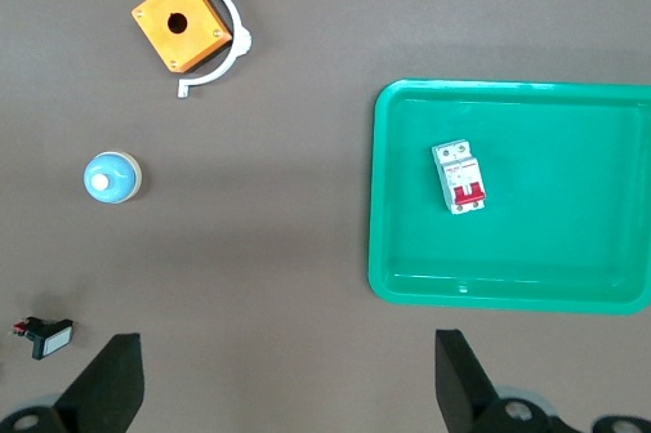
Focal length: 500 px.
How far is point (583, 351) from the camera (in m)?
0.609
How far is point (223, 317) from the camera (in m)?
0.636
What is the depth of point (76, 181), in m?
0.623
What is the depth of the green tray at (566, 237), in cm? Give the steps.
Actual size: about 26.0 cm
Edges: (518, 308), (527, 83)
Size in the image = sqrt((527 - 518)^2 + (308 - 83)^2) = 225 px
Depth = focal length * actual size / size in the image = 500 * 26.0 / 225 = 57.8 cm
